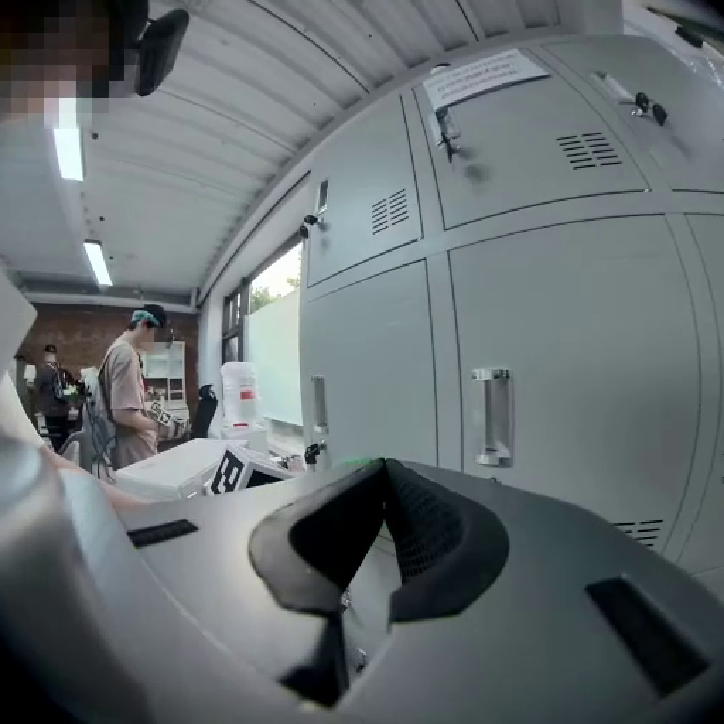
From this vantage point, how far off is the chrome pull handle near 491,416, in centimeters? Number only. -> 21.9
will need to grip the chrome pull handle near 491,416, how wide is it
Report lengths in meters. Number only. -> 0.039
